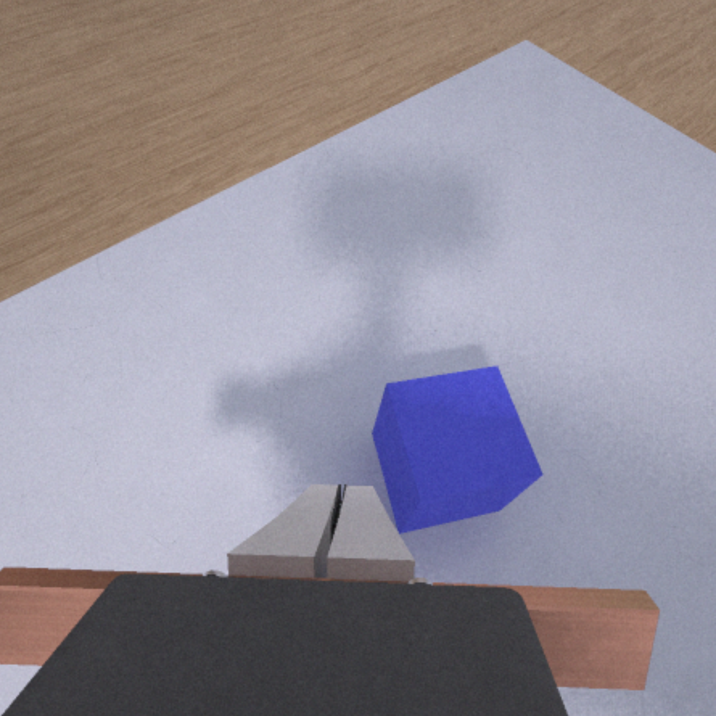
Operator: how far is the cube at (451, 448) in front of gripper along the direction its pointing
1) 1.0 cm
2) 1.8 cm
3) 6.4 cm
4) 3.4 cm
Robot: 3
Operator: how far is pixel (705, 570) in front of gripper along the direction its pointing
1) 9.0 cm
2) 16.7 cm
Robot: 1
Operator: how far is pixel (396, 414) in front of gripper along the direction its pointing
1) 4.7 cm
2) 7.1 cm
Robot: 2
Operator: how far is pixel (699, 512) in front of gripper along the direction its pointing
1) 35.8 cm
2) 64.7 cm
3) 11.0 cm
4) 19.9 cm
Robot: 3
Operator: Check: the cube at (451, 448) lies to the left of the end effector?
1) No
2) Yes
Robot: 1
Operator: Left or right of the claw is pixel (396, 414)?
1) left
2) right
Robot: 2
